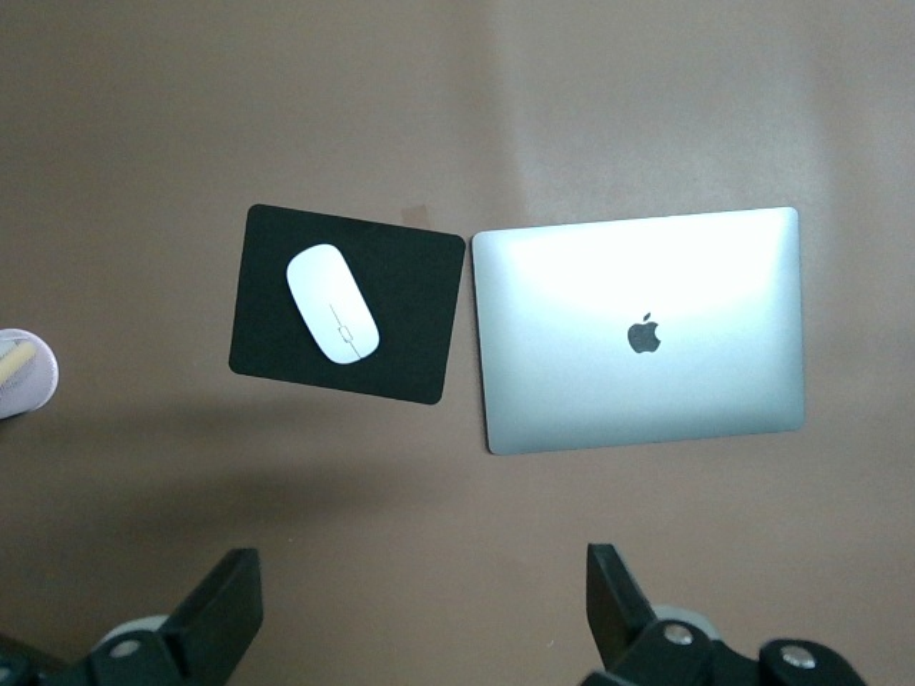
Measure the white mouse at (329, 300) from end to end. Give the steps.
Actual size ≈ 11.0 cm
Edge pixels: (305, 251), (358, 359)
Size in the image = sqrt((358 - 305)^2 + (359 - 251)^2) = 120 px
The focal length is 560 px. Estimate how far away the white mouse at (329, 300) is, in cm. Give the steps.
Depth = focal length * actual size / size in the image = 560 * 11.0 / 120 = 51.3 cm
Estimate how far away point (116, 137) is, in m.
0.511
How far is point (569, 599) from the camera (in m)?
0.549
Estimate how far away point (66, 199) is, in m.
0.516
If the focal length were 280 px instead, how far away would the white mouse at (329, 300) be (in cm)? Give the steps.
Depth = focal length * actual size / size in the image = 280 * 11.0 / 120 = 25.7 cm
